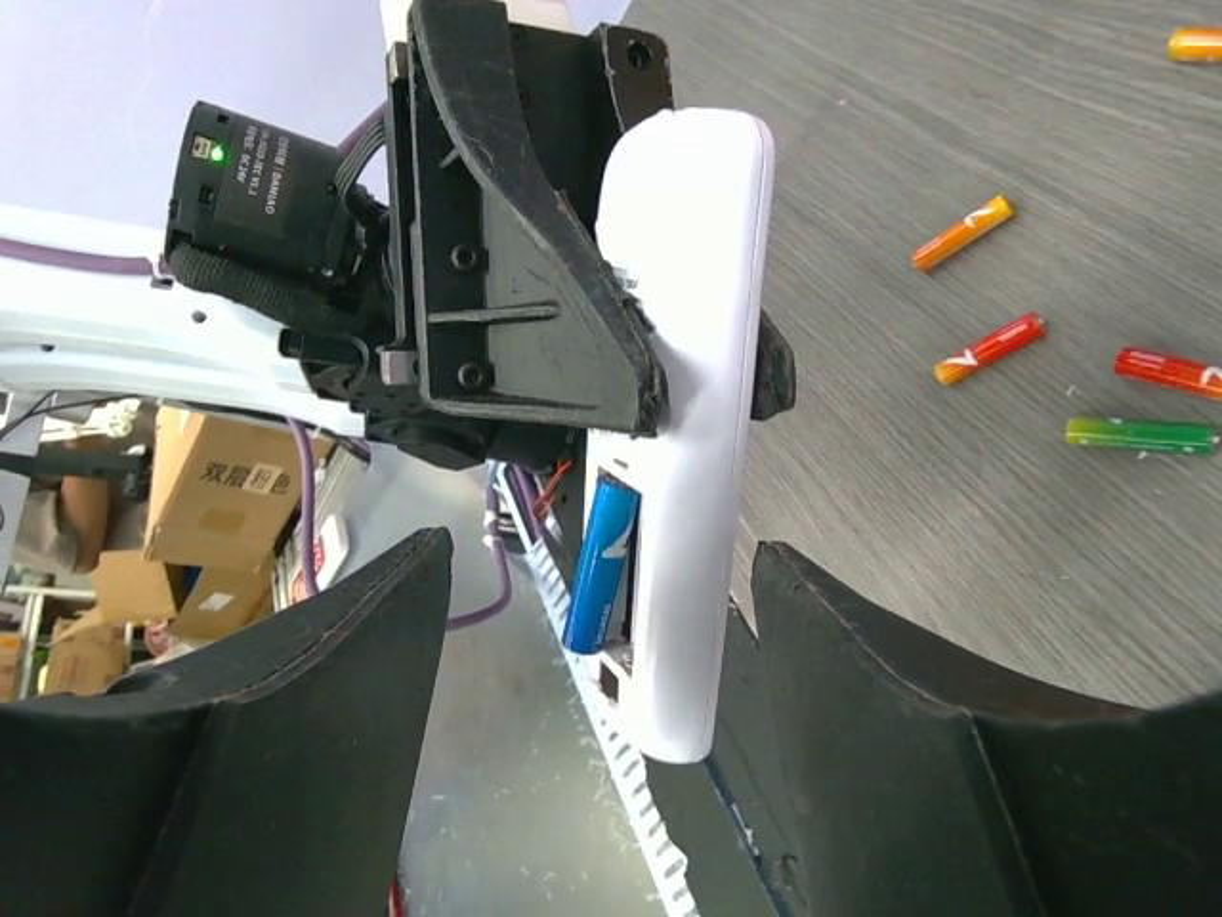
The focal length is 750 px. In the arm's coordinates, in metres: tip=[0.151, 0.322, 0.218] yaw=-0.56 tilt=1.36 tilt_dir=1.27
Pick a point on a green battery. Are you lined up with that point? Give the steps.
Green battery: pixel (1083, 430)
Where the gripper would land if lowered straight down: (649, 558)
Offset right in the image ≈ 0.036 m
Offset up in the image ≈ 0.066 m
Image right, in the arm's axes = (cos(yaw), sin(yaw)) = (cos(-0.56), sin(-0.56)) = (0.847, -0.531)
Image up, in the arm's axes = (-sin(yaw), cos(yaw)) = (0.531, 0.847)
Move = offset right × image right + offset up × image up = 0.036 × (0.847, -0.531) + 0.066 × (0.531, 0.847) = (0.066, 0.037) m
New position = tip + move = (0.151, 0.322) + (0.066, 0.037) = (0.217, 0.359) m
Distance to move = √(0.066² + 0.037²) = 0.076 m
Lined up (within 0.02 m)? 0.076 ≥ 0.02, so no
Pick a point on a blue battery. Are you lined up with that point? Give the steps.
Blue battery: pixel (617, 505)
Where the gripper would land if lowered straight down: (649, 558)
Offset right in the image ≈ -0.007 m
Offset up in the image ≈ 0.013 m
Image right, in the arm's axes = (cos(yaw), sin(yaw)) = (cos(-0.56), sin(-0.56)) = (0.847, -0.531)
Image up, in the arm's axes = (-sin(yaw), cos(yaw)) = (0.531, 0.847)
Move = offset right × image right + offset up × image up = -0.007 × (0.847, -0.531) + 0.013 × (0.531, 0.847) = (0.001, 0.015) m
New position = tip + move = (0.151, 0.322) + (0.001, 0.015) = (0.152, 0.337) m
Distance to move = √(0.001² + 0.015²) = 0.015 m
Lined up (within 0.02 m)? 0.015 < 0.02, so yes
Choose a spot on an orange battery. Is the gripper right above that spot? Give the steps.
Orange battery: pixel (995, 211)
Where the gripper would land if lowered straight down: (649, 558)
Offset right in the image ≈ 0.024 m
Offset up in the image ≈ 0.166 m
Image right, in the arm's axes = (cos(yaw), sin(yaw)) = (cos(-0.56), sin(-0.56)) = (0.847, -0.531)
Image up, in the arm's axes = (-sin(yaw), cos(yaw)) = (0.531, 0.847)
Move = offset right × image right + offset up × image up = 0.024 × (0.847, -0.531) + 0.166 × (0.531, 0.847) = (0.108, 0.128) m
New position = tip + move = (0.151, 0.322) + (0.108, 0.128) = (0.259, 0.450) m
Distance to move = √(0.108² + 0.128²) = 0.167 m
Lined up (within 0.02 m)? 0.167 ≥ 0.02, so no
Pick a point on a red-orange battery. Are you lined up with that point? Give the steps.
Red-orange battery: pixel (1024, 329)
Where the gripper would land if lowered straight down: (649, 558)
Offset right in the image ≈ 0.024 m
Offset up in the image ≈ 0.112 m
Image right, in the arm's axes = (cos(yaw), sin(yaw)) = (cos(-0.56), sin(-0.56)) = (0.847, -0.531)
Image up, in the arm's axes = (-sin(yaw), cos(yaw)) = (0.531, 0.847)
Move = offset right × image right + offset up × image up = 0.024 × (0.847, -0.531) + 0.112 × (0.531, 0.847) = (0.080, 0.082) m
New position = tip + move = (0.151, 0.322) + (0.080, 0.082) = (0.231, 0.404) m
Distance to move = √(0.080² + 0.082²) = 0.115 m
Lined up (within 0.02 m)? 0.115 ≥ 0.02, so no
